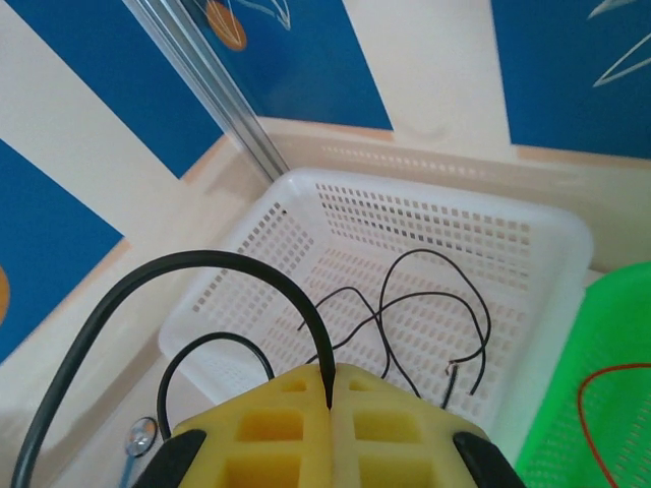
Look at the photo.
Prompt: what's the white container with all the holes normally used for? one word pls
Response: Storage

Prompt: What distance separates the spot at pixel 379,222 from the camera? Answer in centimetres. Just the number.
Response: 45.0

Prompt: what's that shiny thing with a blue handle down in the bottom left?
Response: It looks like a spoon with a shiny metal bowl and a blue handle.

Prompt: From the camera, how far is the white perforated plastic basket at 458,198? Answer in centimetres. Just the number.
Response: 35.7

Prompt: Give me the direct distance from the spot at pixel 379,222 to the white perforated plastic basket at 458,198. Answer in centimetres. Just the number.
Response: 11.0

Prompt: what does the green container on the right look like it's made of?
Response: It looks like it's made of plastic.

